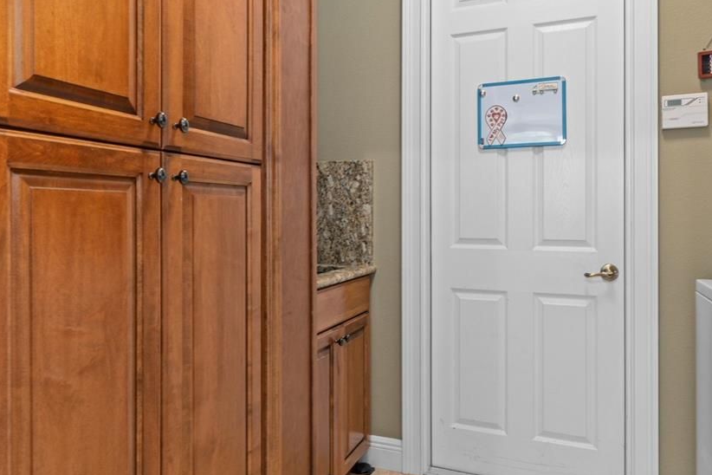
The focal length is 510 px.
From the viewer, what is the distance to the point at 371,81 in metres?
2.28

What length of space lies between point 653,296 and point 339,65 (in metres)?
1.63

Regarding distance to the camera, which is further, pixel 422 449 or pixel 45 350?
pixel 422 449

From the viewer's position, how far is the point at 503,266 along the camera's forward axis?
2120 millimetres

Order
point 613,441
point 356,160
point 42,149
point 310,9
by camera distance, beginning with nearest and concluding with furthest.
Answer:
point 42,149
point 310,9
point 613,441
point 356,160

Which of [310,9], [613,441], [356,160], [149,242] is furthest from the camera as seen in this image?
[356,160]

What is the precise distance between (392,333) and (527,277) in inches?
24.9

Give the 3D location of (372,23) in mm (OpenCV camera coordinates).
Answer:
(74, -961, 2267)

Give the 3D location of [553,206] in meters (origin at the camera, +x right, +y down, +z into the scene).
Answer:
(0.80, -0.12, 2.03)

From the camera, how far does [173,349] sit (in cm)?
105

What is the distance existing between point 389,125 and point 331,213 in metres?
0.48

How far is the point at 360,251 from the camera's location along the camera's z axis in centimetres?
231

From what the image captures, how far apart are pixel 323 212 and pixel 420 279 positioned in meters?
0.55

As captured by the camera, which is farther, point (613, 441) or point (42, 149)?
point (613, 441)

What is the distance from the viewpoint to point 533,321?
6.82ft

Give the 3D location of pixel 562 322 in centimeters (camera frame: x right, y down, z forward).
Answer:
(83, 34, 203)

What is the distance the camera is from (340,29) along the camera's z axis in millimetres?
2338

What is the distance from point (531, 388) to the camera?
2089 mm

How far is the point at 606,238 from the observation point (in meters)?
1.94

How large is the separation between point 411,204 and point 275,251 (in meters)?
1.00

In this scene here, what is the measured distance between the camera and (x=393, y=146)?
2254 mm

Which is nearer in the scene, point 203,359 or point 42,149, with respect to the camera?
point 42,149

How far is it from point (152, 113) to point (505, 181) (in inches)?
59.3
